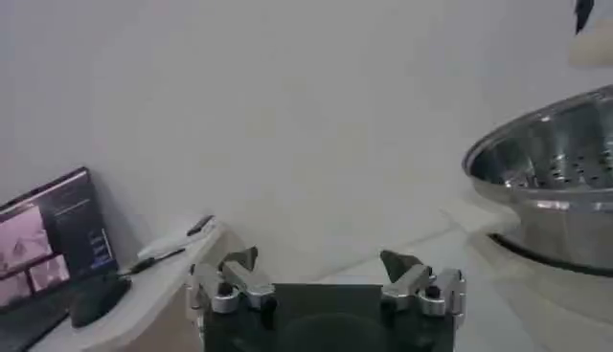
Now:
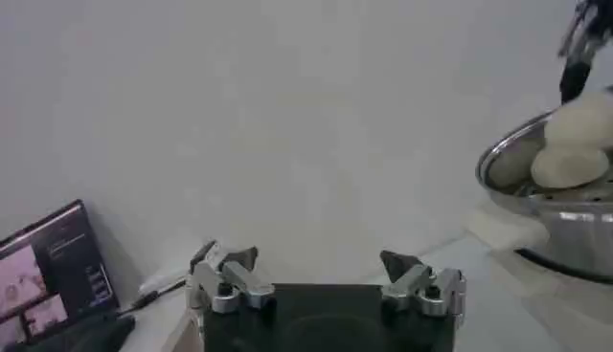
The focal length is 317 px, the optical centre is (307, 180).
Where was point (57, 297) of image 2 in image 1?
[61, 257]
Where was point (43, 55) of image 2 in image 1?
[57, 22]
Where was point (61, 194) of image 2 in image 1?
[69, 160]
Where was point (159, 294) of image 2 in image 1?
[155, 260]
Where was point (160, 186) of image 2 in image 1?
[163, 158]
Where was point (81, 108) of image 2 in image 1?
[91, 77]
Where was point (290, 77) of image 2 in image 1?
[295, 59]
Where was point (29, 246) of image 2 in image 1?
[36, 208]
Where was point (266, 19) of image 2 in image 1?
[275, 0]
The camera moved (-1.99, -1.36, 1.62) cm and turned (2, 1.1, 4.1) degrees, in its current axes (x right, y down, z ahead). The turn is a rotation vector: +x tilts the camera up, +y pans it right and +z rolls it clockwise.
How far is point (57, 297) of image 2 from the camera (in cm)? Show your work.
Match in image 1: (61, 257)
Lens distortion: small
Corrected for the turn = (61, 257) rotated by (-2, -1.1, -4.1) degrees = (55, 288)
Parallax in y = 288 - 297 = -9 px, too small to triangulate
Depth ≈ 73.6 cm
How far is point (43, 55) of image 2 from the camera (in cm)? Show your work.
Match in image 1: (57, 22)
Lens distortion: small
Corrected for the turn = (57, 22) rotated by (-2, -1.1, -4.1) degrees = (41, 52)
Parallax in y = 52 - 55 = -3 px, too small to triangulate
Depth ≈ 68.7 cm
